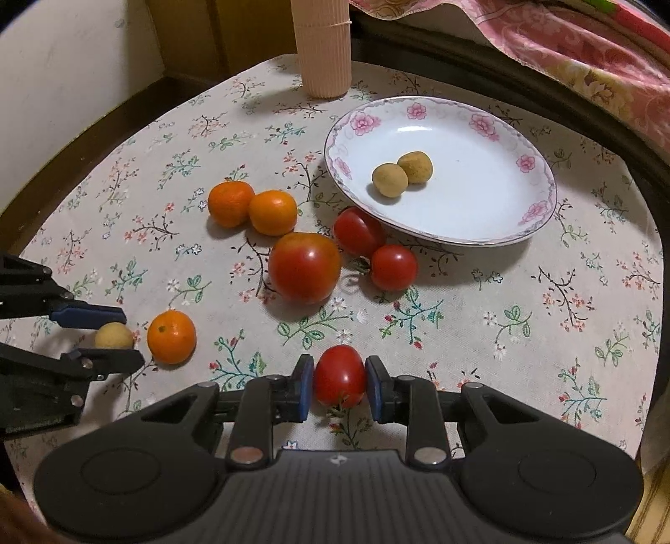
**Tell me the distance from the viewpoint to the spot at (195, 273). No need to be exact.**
Roughly 21 centimeters.

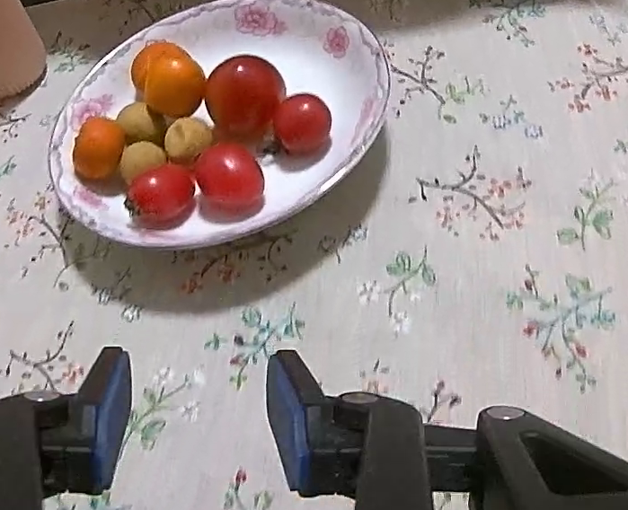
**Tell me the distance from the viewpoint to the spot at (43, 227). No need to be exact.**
Roughly 35 centimeters.

